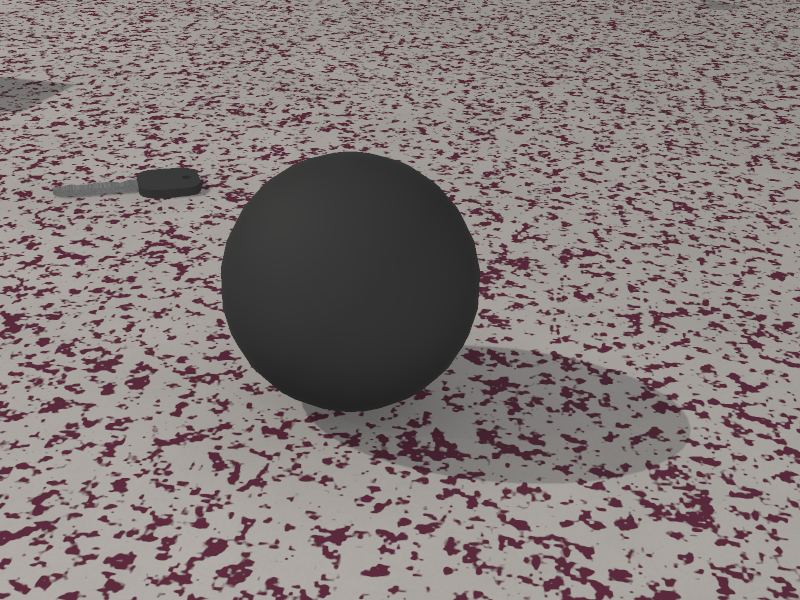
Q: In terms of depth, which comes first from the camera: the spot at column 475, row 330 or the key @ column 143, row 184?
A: The spot at column 475, row 330 is closest.
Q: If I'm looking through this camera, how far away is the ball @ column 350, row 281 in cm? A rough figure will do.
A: About 26cm.
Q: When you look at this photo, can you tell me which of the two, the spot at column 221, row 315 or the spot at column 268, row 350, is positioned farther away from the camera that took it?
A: That's the spot at column 221, row 315.
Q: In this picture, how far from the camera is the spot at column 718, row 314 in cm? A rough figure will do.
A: It's 35cm away.
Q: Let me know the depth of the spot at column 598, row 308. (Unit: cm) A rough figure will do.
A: Approximately 36cm.
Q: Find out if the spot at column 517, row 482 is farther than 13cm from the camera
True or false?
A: true
